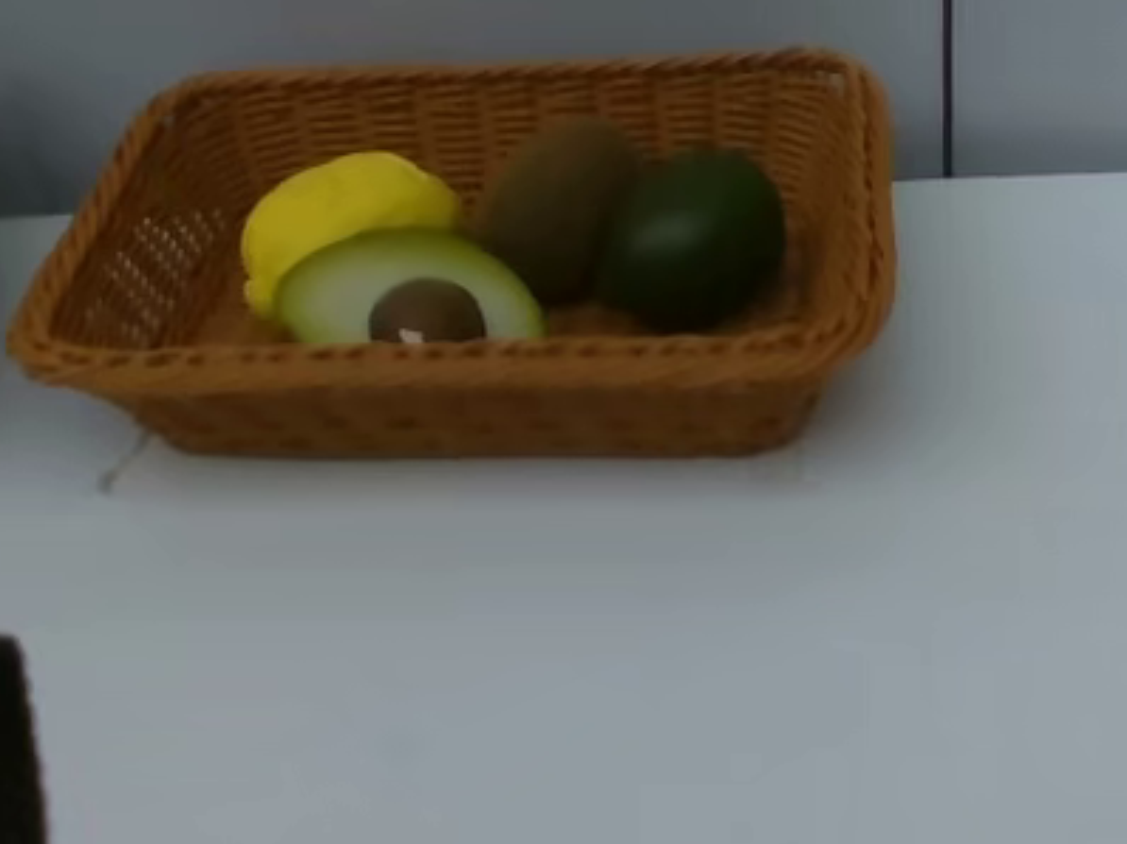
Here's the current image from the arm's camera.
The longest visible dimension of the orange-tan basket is 29 cm.
